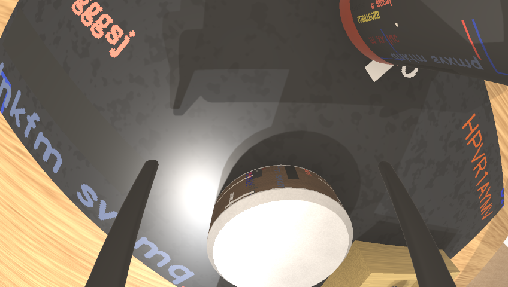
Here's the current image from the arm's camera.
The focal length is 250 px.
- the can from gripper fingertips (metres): 0.034
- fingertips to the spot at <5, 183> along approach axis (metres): 0.008
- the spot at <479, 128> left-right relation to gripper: right
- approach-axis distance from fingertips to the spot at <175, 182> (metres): 0.017
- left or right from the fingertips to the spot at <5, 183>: left
